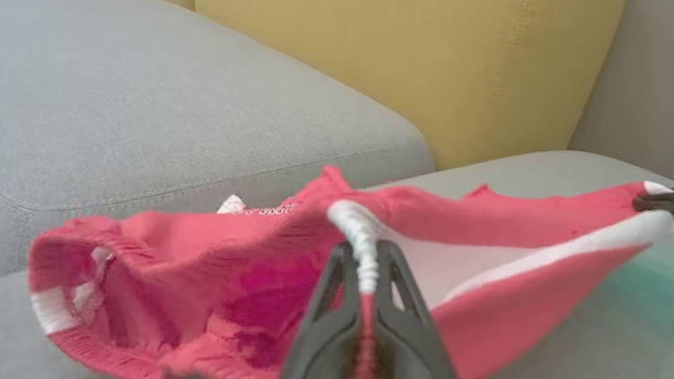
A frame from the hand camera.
Find out if the yellow backrest seen at (412, 4) is farther than 1.3 meters from the camera
A) Yes B) No
=> B) No
What's the depth of pixel (431, 49) in this frame?
A) 2.233 meters B) 1.516 meters C) 1.029 meters D) 0.698 meters
=> D) 0.698 meters
Give the depth of pixel (175, 180) relative to the camera.
A) 0.443 meters B) 0.650 meters
=> A) 0.443 meters
Looking at this photo, what's the depth of pixel (629, 355)?
A) 0.830 meters B) 1.577 meters C) 0.230 meters D) 0.437 meters
=> C) 0.230 meters
Which of pixel (67, 41) and pixel (660, 257) is at the greater distance from the camera?
A) pixel (660, 257) B) pixel (67, 41)
=> B) pixel (67, 41)
Compute the depth of pixel (4, 240) in camera coordinates.
A) 0.387 meters B) 0.189 meters
=> A) 0.387 meters
Please tell me the depth of pixel (281, 173) as seen from the camera.
A) 0.501 meters B) 0.319 meters
=> A) 0.501 meters
